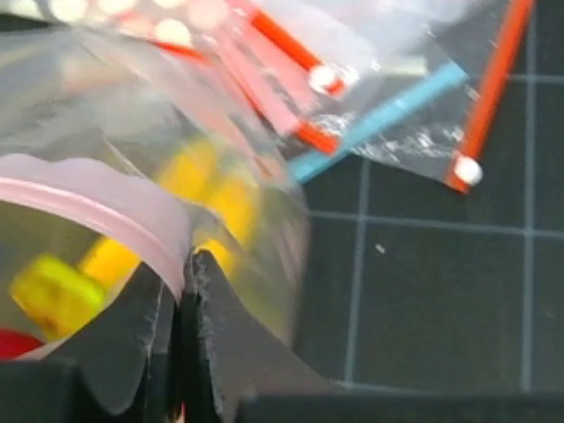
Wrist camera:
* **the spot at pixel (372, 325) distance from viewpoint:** 0.451 metres
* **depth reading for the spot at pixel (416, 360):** 0.443 metres
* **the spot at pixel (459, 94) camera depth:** 0.480 metres
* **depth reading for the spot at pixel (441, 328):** 0.447 metres
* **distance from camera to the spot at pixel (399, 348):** 0.446 metres
